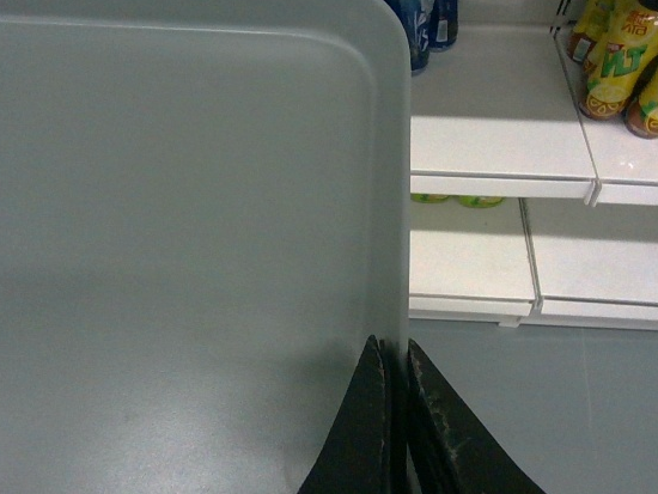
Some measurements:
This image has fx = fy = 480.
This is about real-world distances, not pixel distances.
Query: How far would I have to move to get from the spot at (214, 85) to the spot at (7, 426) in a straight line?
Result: That's roughly 101 mm.
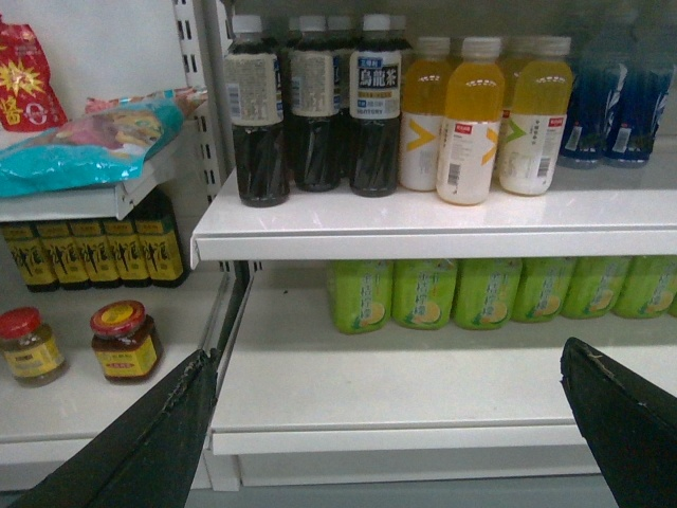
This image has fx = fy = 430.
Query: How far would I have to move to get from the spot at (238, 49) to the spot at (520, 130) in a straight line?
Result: That's roughly 345 mm.
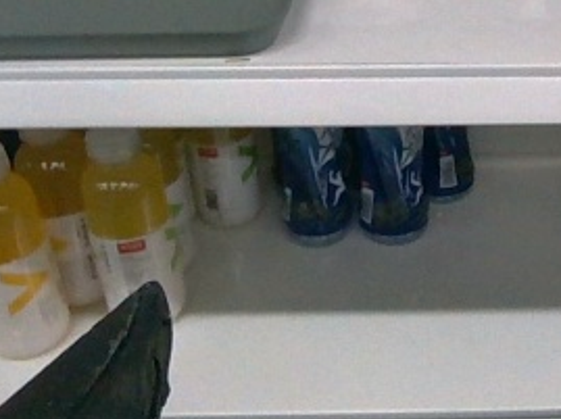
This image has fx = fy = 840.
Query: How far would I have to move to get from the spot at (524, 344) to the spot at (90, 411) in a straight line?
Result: That's roughly 658 mm.
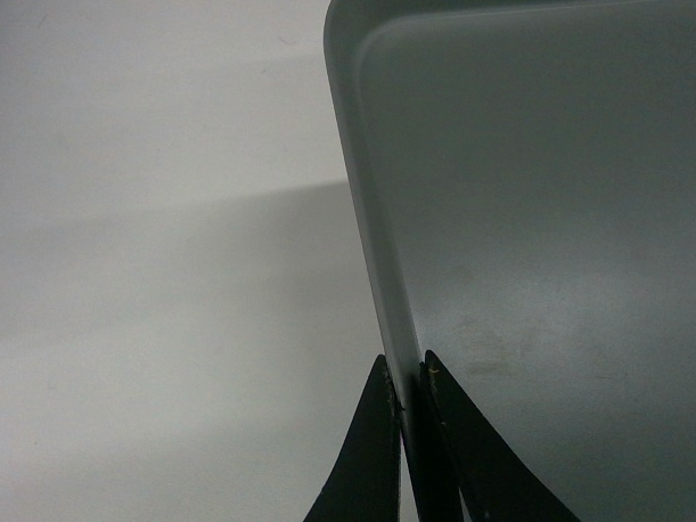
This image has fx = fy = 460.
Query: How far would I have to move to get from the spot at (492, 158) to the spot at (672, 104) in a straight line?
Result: That's roughly 61 mm.
